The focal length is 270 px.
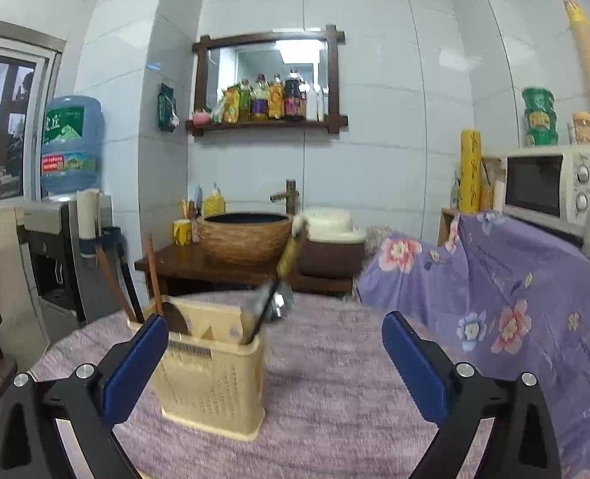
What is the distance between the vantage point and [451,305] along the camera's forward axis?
756 millimetres

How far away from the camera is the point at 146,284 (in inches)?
37.58

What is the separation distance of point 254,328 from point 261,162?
1.08 meters

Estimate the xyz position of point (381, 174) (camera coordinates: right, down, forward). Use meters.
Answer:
(0.404, -0.300, 1.169)

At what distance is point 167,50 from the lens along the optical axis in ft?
2.88

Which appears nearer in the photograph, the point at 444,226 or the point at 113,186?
the point at 113,186

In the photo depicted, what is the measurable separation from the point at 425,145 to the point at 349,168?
1.327 ft

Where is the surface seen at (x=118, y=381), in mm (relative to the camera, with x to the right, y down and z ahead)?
(-52, 43, 59)

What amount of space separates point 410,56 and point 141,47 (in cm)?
125.1

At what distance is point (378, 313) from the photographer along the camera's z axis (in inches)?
22.55

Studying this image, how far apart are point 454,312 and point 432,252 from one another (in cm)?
22.5

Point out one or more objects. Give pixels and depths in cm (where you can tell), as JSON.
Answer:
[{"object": "microwave", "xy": [552, 184]}, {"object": "spoon", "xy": [279, 301], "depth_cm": 25.6}]

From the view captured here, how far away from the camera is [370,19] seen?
3.221 ft

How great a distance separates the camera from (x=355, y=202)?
1210 millimetres

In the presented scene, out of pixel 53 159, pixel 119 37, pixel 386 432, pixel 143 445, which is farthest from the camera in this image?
pixel 119 37

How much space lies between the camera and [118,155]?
0.85 metres

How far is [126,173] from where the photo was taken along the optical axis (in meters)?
0.87
